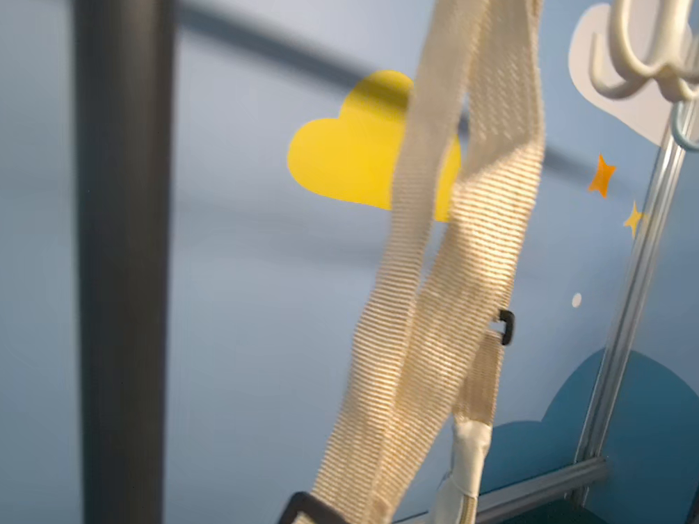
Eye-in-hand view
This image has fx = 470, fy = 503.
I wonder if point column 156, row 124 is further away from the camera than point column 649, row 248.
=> No.
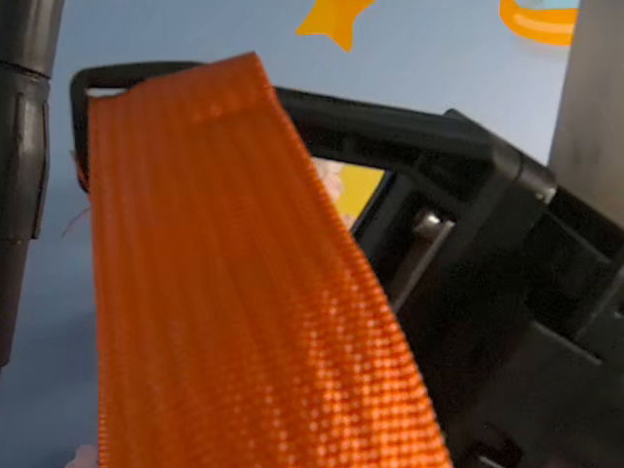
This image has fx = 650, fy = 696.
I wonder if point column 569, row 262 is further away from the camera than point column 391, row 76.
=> No.
